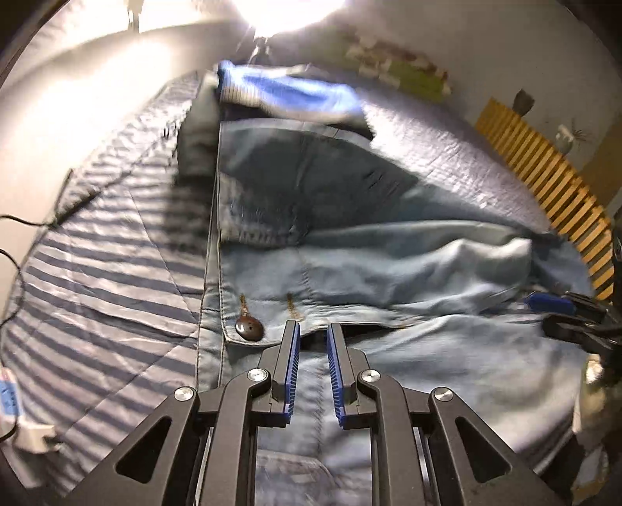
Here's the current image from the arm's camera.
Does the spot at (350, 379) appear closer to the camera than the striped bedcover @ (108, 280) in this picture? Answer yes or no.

yes

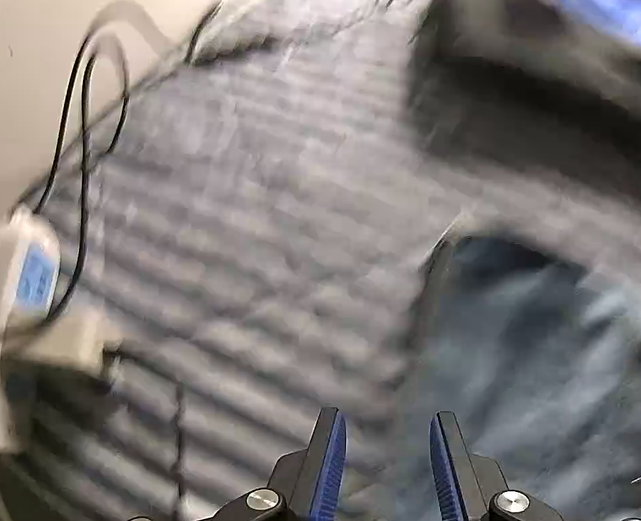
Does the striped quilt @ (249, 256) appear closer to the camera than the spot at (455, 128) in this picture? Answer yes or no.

yes

